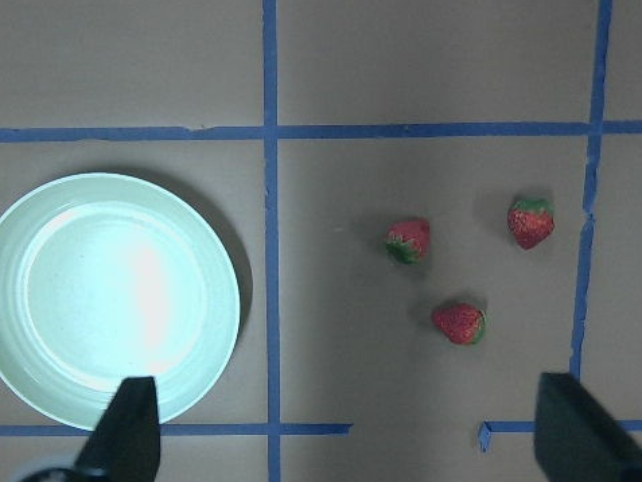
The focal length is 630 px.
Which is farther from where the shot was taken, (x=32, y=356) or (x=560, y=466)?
(x=32, y=356)

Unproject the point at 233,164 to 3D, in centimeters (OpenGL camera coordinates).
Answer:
(-6.5, 5.6, -46.4)

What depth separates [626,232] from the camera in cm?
48.2

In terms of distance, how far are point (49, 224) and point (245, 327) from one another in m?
0.166

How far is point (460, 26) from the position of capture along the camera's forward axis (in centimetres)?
45.0

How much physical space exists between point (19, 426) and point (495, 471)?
38.8 cm

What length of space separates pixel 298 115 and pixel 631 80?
0.794ft

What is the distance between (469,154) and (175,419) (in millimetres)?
308

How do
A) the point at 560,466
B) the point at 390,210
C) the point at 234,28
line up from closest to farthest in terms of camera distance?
the point at 560,466, the point at 234,28, the point at 390,210

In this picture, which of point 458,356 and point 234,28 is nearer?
point 234,28

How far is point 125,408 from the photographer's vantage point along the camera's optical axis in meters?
0.127

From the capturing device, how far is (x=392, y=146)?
46.4 centimetres

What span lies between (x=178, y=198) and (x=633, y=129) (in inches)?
13.14

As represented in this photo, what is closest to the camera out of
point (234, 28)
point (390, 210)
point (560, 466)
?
point (560, 466)

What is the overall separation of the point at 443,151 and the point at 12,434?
0.407m

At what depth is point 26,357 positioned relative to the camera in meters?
0.476

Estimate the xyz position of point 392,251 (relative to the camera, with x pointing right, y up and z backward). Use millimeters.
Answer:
(52, -7, -459)

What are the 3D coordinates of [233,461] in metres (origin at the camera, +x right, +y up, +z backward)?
(-0.071, -0.179, -0.511)

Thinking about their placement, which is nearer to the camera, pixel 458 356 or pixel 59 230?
pixel 59 230

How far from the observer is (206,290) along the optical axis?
1.553 ft

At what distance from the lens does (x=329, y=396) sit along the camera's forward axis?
50.2cm

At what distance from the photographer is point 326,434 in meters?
0.508

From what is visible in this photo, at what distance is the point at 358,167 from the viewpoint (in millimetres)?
467
